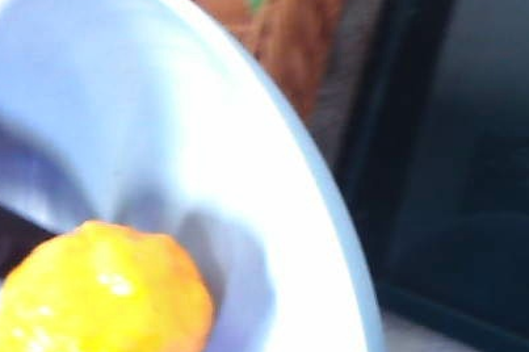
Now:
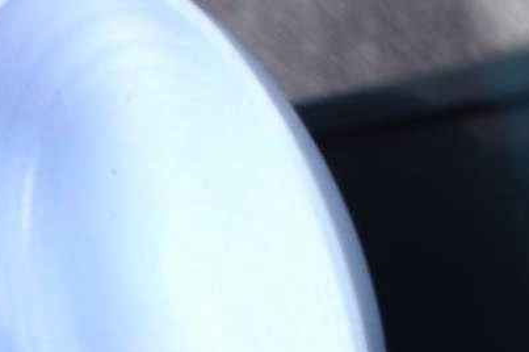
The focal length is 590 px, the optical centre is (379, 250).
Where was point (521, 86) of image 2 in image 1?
out of view
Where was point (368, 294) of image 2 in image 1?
moved
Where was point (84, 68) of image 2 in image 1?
out of view
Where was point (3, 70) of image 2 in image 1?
out of view
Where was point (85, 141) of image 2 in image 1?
out of view
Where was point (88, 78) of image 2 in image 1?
out of view
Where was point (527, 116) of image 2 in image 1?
out of view
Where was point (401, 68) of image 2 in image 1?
out of view
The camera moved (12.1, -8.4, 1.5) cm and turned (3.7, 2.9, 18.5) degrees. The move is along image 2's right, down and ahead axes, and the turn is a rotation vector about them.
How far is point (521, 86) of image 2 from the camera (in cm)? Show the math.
Same point in image 1: out of view, so can't triangulate
Depth ≈ 12.5 cm
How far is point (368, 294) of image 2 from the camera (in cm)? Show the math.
Same point in image 1: it moved, so can't triangulate
Depth ≈ 9.7 cm
